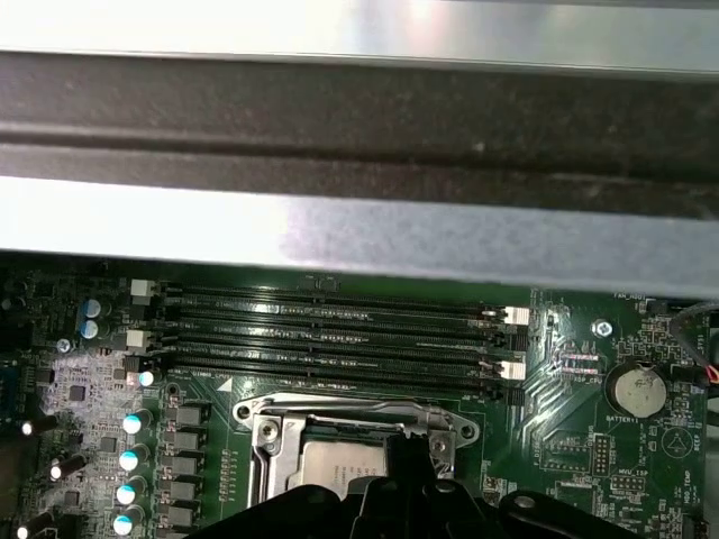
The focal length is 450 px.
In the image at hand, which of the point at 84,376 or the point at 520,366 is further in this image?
the point at 84,376

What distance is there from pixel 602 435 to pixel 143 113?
0.661 ft

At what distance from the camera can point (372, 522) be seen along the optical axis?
93 millimetres

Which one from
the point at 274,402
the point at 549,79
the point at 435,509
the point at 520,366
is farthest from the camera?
the point at 274,402

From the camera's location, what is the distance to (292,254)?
0.040 metres

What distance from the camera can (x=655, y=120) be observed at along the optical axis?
3.7 cm

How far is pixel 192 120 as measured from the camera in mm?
39

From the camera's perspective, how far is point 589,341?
7.20 inches

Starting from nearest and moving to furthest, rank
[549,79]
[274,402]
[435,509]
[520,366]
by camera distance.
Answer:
[549,79] → [435,509] → [520,366] → [274,402]

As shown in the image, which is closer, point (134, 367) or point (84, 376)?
point (134, 367)

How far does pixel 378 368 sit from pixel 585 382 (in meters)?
0.086

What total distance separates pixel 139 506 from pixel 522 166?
214 mm

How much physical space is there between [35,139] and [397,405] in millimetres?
164

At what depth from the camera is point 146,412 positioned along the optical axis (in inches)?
7.49

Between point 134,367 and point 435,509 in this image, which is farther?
point 134,367

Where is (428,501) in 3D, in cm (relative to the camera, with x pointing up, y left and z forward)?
(-5.3, -1.7, 10.5)

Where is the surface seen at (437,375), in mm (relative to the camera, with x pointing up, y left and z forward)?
(-40, -33, 184)

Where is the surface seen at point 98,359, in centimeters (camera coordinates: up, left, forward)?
(-3.6, 11.4, 19.4)

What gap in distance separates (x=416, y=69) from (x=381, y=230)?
0.047 ft

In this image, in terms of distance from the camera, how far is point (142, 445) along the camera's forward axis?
0.622 feet

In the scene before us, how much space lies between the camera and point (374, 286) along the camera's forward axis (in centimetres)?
18.8

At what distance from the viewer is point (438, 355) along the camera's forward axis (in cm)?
18.4
